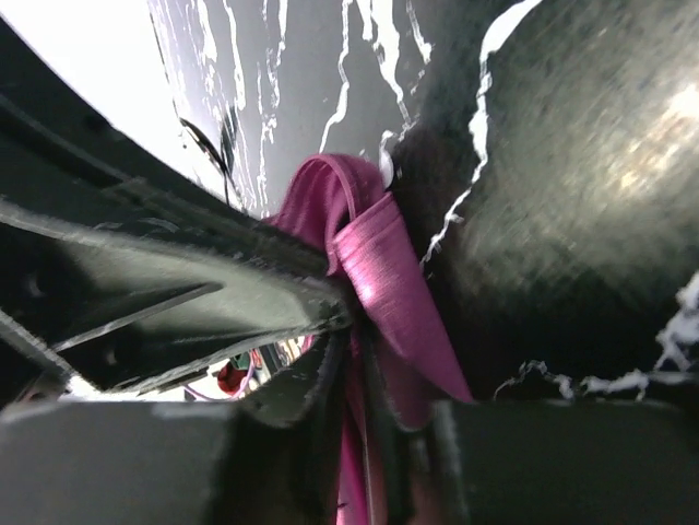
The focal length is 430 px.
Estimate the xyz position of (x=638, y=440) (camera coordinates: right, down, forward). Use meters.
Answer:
(0.022, 0.013, 0.032)

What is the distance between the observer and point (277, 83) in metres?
0.16

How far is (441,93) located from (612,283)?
0.05 metres

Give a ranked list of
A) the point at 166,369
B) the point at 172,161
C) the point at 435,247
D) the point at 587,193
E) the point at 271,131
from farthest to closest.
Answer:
the point at 172,161 → the point at 271,131 → the point at 166,369 → the point at 435,247 → the point at 587,193

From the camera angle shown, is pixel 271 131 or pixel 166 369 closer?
pixel 166 369

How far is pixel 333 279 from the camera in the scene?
0.12 metres

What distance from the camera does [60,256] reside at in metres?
0.11

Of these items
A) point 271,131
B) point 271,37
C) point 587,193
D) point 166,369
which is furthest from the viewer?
point 271,131

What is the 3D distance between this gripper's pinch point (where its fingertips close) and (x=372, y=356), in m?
0.04

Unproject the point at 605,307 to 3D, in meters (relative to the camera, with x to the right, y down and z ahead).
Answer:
(0.039, 0.006, 0.065)

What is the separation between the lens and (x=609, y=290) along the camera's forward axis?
2.50 inches

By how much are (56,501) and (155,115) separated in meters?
0.66

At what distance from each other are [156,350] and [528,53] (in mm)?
125

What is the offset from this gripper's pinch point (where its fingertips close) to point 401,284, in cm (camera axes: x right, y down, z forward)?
(1.3, -1.5, -4.4)

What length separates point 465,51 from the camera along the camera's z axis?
73mm

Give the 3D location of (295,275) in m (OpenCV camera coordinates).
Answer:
(-0.015, 0.002, 0.110)

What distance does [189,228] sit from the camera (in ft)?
0.35

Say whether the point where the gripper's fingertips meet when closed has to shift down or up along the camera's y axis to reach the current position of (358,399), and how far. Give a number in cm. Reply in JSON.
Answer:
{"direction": "down", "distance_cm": 2.0}

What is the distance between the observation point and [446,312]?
4.30 inches

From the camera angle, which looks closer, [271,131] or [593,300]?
[593,300]

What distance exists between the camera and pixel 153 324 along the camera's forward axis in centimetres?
12.6

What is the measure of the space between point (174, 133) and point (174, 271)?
0.60 meters

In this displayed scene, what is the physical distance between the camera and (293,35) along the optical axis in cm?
13.4

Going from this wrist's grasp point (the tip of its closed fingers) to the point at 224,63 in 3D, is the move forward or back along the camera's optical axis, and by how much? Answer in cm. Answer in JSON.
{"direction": "forward", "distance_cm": 7.8}

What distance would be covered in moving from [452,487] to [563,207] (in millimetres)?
48

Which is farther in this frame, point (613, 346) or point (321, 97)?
point (321, 97)
